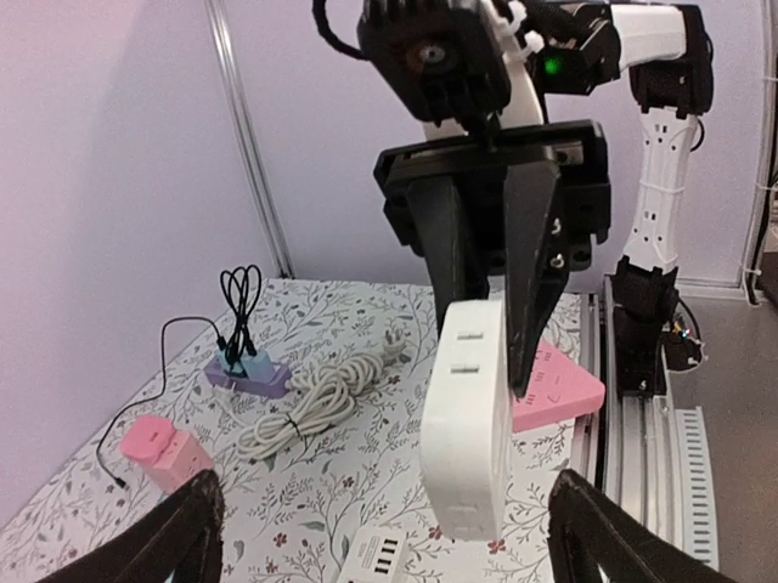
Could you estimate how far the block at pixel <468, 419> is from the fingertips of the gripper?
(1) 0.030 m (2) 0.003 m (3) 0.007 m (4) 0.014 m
1
